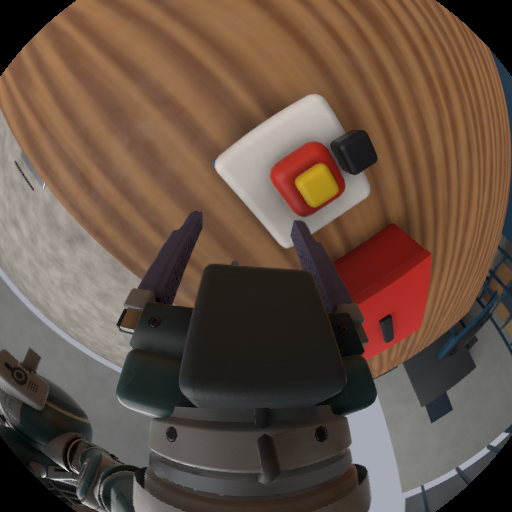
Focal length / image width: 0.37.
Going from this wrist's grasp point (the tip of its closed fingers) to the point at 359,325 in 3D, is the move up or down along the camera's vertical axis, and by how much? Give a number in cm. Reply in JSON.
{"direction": "down", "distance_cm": 6.2}

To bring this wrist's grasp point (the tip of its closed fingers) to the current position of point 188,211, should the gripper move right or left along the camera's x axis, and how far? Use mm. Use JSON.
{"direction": "left", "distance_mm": 84}

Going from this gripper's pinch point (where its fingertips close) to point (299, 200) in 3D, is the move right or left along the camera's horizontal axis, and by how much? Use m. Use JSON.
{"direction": "right", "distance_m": 0.044}

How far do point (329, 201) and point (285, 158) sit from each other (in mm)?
55

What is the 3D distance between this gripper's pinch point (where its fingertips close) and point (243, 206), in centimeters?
8.3

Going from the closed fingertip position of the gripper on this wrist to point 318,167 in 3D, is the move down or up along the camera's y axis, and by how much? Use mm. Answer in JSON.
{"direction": "up", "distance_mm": 37}

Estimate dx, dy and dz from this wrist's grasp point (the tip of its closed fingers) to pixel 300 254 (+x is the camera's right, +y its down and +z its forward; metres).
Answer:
(0.041, 0.028, -0.025)

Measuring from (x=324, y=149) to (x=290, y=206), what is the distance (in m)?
0.06

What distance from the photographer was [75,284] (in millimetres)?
1379

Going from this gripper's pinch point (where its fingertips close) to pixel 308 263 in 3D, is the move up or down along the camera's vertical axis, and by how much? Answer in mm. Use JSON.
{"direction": "down", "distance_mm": 34}

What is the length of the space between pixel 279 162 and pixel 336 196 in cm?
5.9

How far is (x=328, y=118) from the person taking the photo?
131 mm

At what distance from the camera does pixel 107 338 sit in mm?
2016

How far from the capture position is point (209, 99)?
0.16 m

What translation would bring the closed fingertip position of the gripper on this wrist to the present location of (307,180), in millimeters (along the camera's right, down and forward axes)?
(46, -27, -36)

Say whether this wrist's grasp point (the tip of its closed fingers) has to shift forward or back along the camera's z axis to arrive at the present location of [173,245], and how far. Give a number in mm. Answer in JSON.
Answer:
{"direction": "back", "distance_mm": 57}

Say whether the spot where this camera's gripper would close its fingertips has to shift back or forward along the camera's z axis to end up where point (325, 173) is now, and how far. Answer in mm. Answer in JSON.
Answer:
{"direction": "back", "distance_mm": 40}

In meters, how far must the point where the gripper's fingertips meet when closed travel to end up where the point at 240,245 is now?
0.11

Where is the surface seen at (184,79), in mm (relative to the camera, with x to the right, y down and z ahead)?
(-82, -203, 137)

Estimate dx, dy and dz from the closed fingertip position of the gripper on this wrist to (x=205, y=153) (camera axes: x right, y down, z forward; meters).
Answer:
(-0.053, -0.093, 0.030)
